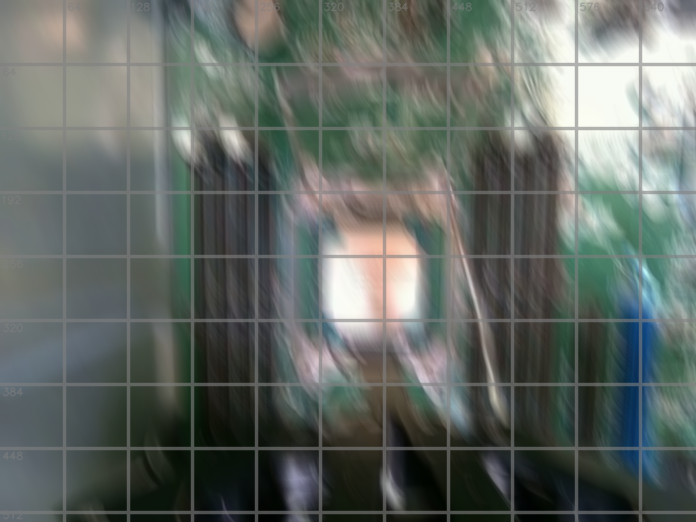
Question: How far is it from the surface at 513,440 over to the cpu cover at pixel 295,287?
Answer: They're about 11.7 centimetres apart.

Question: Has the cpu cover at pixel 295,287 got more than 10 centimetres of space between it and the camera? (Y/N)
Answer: Y

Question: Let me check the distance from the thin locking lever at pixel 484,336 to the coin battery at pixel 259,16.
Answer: About 17.0 centimetres.

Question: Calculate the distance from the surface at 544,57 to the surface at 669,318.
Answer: The distance is about 12.7 centimetres.

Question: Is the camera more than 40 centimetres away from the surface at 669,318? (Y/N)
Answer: N

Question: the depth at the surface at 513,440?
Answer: Estimated at 9.8 centimetres.

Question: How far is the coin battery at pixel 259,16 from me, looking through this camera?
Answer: Looks like 18.2 centimetres.

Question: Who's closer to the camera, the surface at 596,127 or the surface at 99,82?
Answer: The surface at 99,82, by the look of it.

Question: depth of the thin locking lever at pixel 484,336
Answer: Approximately 18.9 centimetres.

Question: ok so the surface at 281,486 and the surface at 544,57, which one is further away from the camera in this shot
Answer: That's the surface at 544,57.

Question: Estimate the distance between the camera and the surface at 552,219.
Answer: It's 18.4 centimetres away.

